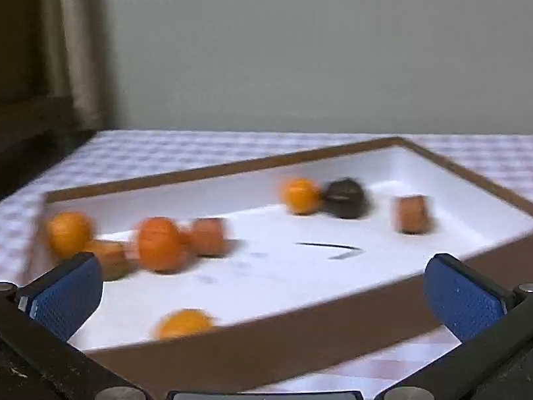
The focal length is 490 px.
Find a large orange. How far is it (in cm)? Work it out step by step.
Position in the image: (160, 246)
Edge pixels: (147, 219), (172, 271)
Size in pixels = √((172 - 147)² + (271 - 219)²) = 58 px
Real size ≈ 4.0 cm
Distance = focal length × real size / size in pixels = 490 × 4.0 / 58 = 33.8 cm
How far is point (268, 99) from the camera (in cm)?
69.0
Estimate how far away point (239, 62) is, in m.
0.688
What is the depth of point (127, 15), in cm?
71.3
